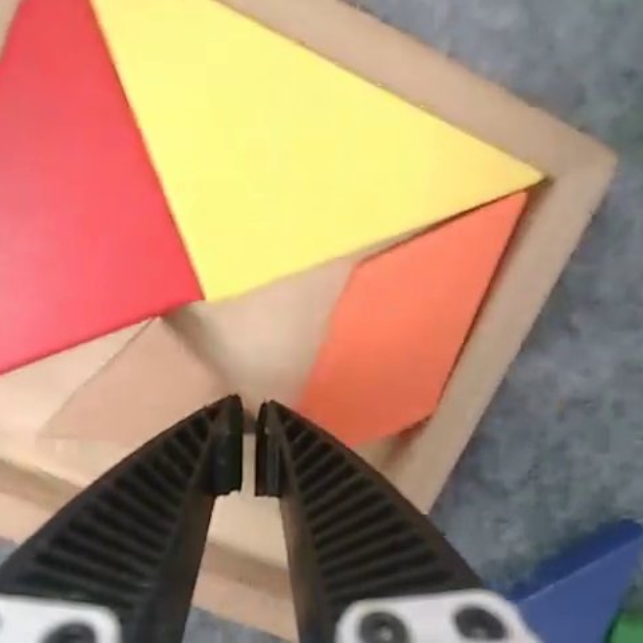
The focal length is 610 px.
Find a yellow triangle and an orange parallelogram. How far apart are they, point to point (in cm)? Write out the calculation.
Yellow triangle: pixel (284, 149), depth ≈ 11.0 cm
Orange parallelogram: pixel (411, 323), depth ≈ 11.8 cm
Difference in the image plane ≈ 4.0 cm
Depth difference = 11.8 − 11.0 = 0.8 cm
Straight-line distance = √(difference in the image plane² + depth difference²) = √(4.0² + 0.8²) = 4.1 cm
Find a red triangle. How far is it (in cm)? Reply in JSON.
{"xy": [44, 268], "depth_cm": 11.3}
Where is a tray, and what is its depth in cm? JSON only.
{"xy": [532, 268], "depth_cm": 11.7}
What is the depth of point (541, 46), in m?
0.12
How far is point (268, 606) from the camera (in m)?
0.13
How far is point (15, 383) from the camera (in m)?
0.12
